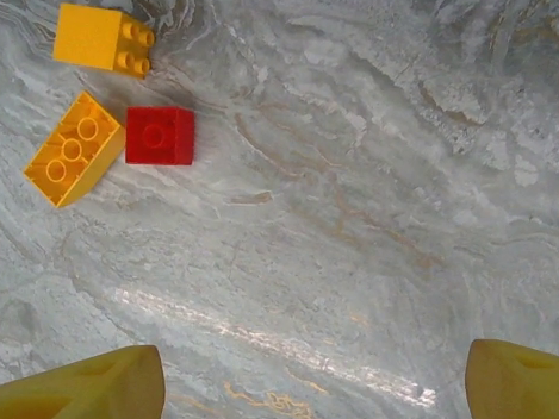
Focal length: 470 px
Q: Does dragging the square red brick at (x=159, y=132) leftward take it away from the middle of the image?
A: yes
Q: Which side should I shove the glossy yellow brick at (x=87, y=141) from, left or right, so it slides out of the frame across the more distant side edge?
A: left
Q: Pushing the square red brick at (x=159, y=132) rightward: does that bring it nearer the image centre?
A: yes
Q: From the camera's view, which way, left or right, would the gripper need to slide to meet the glossy yellow brick at (x=87, y=141)?
A: left
